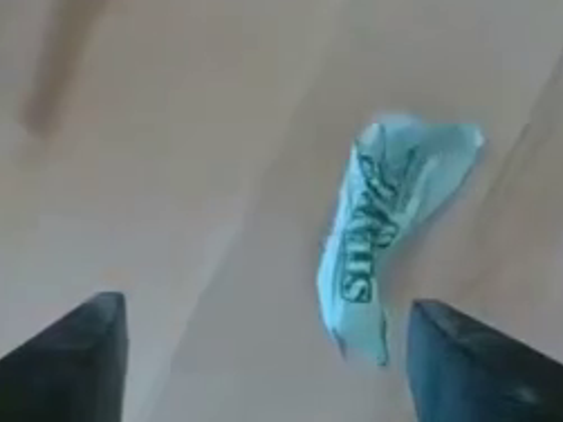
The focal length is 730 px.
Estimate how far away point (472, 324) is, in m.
0.098
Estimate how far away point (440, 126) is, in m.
0.156
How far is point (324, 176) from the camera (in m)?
0.158
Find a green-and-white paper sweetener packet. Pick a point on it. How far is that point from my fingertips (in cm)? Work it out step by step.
Where the fingertips would meet: at (278, 339), depth ≈ 11.0 cm
Green-and-white paper sweetener packet: at (413, 158), depth ≈ 15.7 cm
Forward = object depth - fingertip depth = 15.7 - 11.0 = 4.7 cm
Right of the fingertips ≈ 3.4 cm
Down from the fingertips ≈ -3.1 cm
Total distance = √(forward² + right² + down²) = √(4.7² + 3.4² + (-3.1)²) = 6.6 cm
